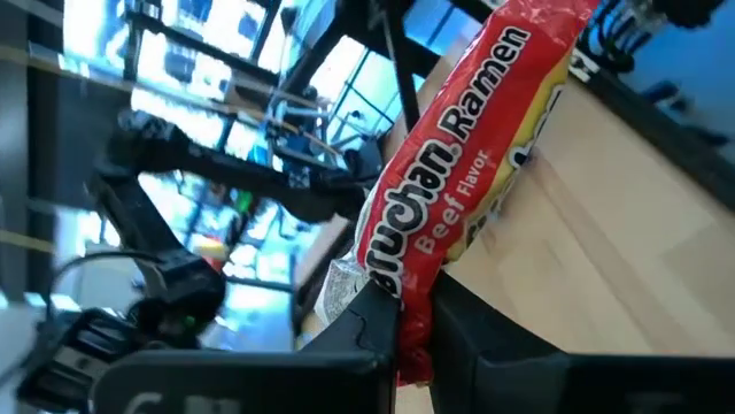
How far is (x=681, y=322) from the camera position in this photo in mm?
275

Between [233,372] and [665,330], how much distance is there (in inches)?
13.83

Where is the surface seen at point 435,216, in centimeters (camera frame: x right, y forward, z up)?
(1.5, 8.8, -0.1)

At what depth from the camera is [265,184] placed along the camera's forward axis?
22.01 inches

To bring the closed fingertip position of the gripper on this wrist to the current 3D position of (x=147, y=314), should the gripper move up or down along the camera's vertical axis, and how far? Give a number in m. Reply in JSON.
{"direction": "down", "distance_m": 0.072}

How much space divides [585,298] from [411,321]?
32.0 centimetres

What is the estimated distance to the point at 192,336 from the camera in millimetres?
339

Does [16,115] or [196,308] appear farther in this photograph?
[16,115]

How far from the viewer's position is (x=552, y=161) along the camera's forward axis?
1.332 ft

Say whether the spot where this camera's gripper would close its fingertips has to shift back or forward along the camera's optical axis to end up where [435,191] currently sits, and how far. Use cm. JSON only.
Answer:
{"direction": "back", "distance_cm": 2.1}

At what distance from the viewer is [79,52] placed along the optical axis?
9.760 ft

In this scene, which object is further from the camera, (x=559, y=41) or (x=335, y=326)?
(x=559, y=41)

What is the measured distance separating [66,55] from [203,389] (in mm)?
4007

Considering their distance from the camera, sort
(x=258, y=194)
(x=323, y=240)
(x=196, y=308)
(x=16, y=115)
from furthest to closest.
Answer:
(x=16, y=115) > (x=323, y=240) > (x=258, y=194) > (x=196, y=308)

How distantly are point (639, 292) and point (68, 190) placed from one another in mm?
4198

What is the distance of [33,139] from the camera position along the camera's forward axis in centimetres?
308.7

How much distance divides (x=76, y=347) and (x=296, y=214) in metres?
0.352

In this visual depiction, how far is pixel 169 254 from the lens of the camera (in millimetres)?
394

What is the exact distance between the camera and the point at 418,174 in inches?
3.52

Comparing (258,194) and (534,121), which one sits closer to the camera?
(534,121)

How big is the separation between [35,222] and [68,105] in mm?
1111

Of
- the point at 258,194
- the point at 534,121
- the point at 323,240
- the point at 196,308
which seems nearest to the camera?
the point at 534,121

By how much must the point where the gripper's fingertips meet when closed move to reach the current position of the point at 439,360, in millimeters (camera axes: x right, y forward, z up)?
(4, -31, -13)

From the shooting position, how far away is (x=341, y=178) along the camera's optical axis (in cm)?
61.2

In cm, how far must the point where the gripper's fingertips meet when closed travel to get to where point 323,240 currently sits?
78.2

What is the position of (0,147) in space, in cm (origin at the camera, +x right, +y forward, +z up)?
(-302.1, 300.8, 51.5)

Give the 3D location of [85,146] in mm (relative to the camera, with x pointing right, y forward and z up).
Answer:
(-2503, 3228, 564)
